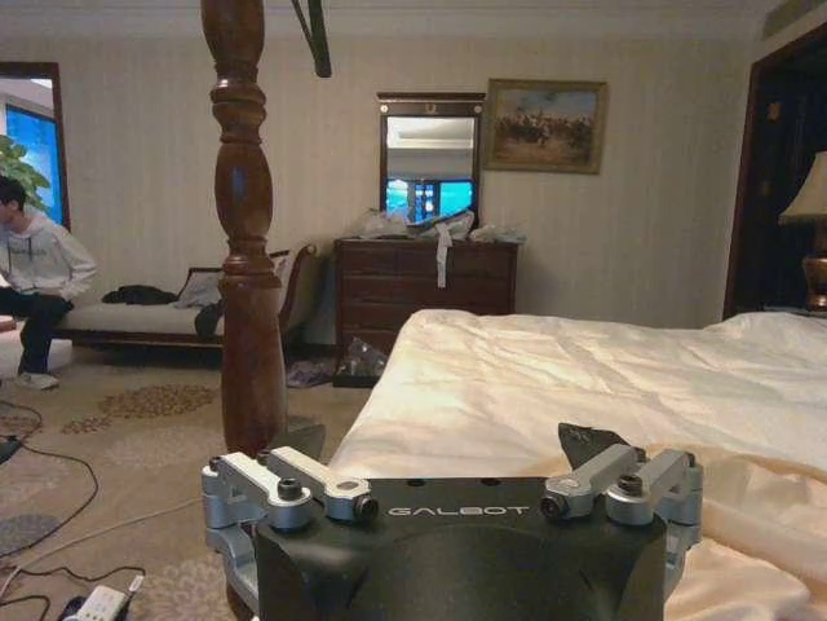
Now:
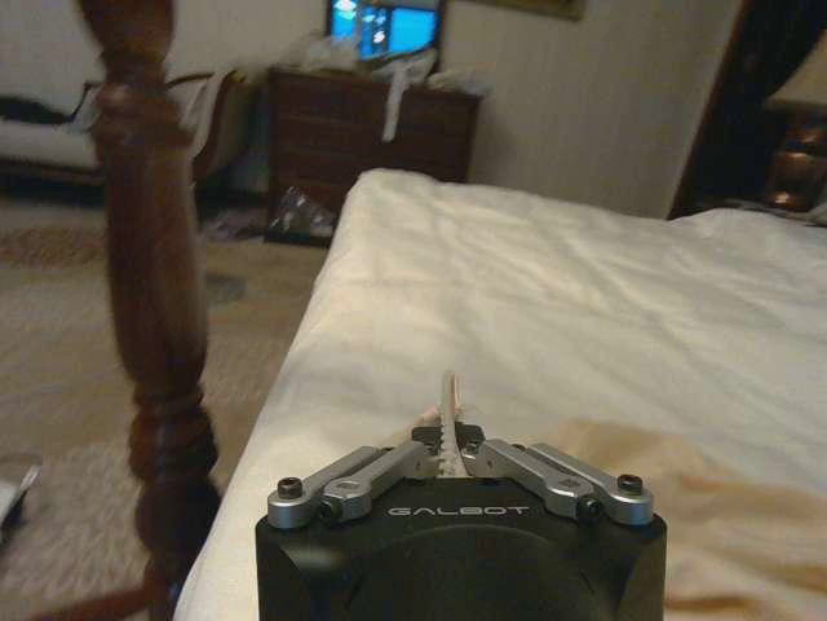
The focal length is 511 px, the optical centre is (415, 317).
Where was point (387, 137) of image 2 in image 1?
[440, 286]
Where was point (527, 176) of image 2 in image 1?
[573, 308]
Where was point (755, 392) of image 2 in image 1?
[735, 443]
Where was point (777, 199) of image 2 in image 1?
[818, 303]
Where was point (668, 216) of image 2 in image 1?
hidden
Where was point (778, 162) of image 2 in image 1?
[807, 269]
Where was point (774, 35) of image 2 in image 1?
[781, 164]
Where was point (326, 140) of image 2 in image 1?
[384, 294]
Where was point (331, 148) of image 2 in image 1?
[389, 300]
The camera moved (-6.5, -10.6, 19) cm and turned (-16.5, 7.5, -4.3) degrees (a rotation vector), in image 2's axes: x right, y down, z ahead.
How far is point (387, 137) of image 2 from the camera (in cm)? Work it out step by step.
Match in image 1: (440, 286)
Lens distortion: small
Without the rotation = (440, 286) rotated by (16.5, -7.5, 4.3) degrees = (380, 131)
Disparity in x = 380 − 387 = -7 px, too small to triangulate
Estimated depth ≈ 289.6 cm
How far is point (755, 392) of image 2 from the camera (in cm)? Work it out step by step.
Match in image 1: (735, 443)
Lens distortion: small
Without the rotation = (735, 443) rotated by (16.5, -7.5, 4.3) degrees = (636, 309)
Disparity in x = 636 − 755 = -119 px
Pixels from centre = 636 − 415 = 221 px
Depth = (focal length × move right − pixels from centre × move ahead) / disparity = (511 × (-6.5) − 221 × 19) / (-119) = (-3321.5 − 4199) / (-119) = -7520.5 / (-119) = 63.2 cm
